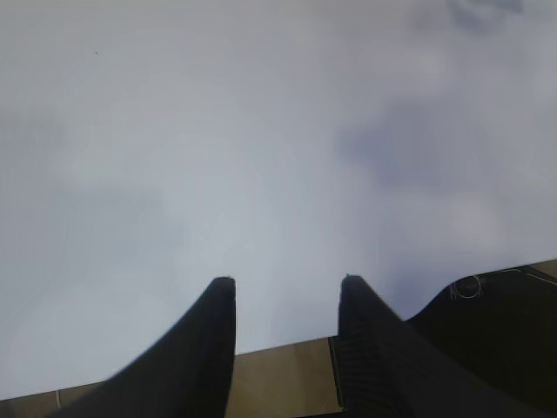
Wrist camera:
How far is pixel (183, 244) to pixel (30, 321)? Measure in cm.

Just about 13.4 cm.

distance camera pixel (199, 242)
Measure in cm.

33.7 cm from the camera.

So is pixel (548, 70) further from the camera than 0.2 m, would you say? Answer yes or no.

Yes

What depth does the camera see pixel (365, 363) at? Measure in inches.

It's 3.6 in away.

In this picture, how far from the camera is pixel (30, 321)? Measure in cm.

About 33.9 cm.

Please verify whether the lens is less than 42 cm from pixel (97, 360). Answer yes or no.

Yes

